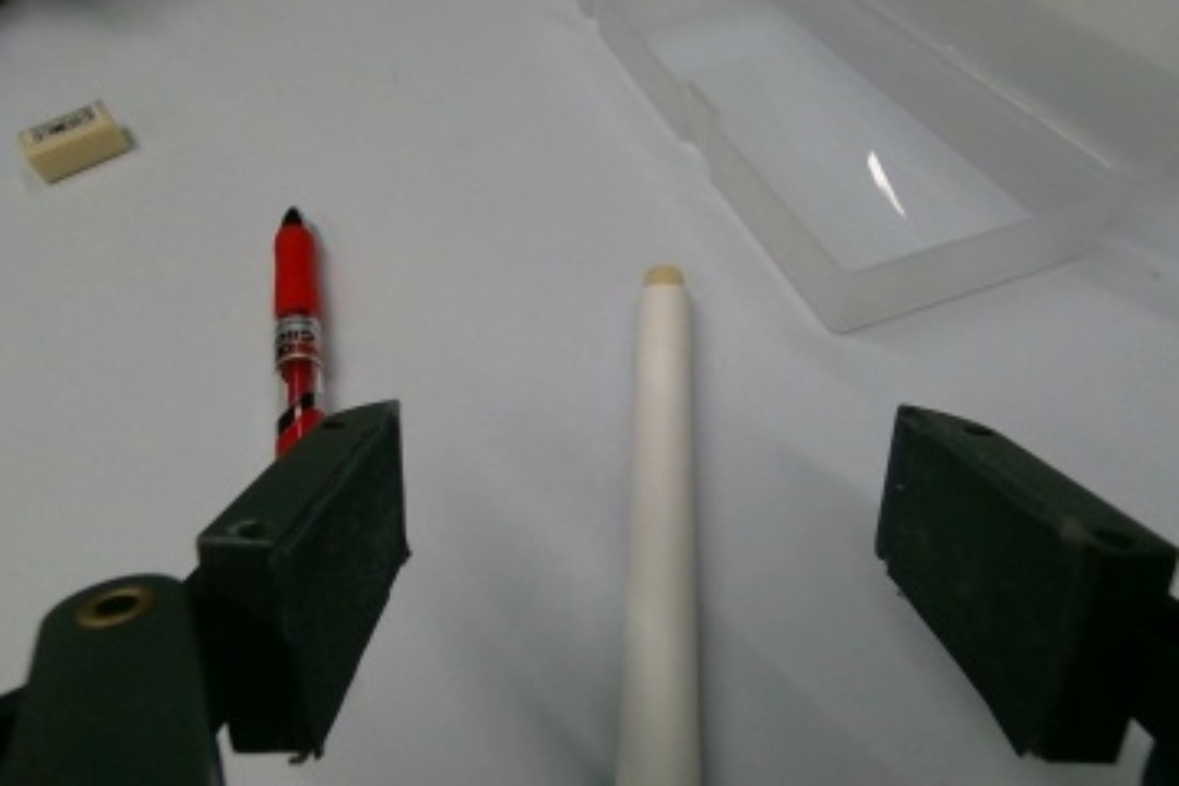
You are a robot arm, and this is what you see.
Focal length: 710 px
Say the depth of the small cream eraser @ (73, 139).
262 millimetres.
Say the depth of the white pen @ (663, 525).
136 millimetres.
Say the depth of the red pen @ (296, 335).
180 millimetres.
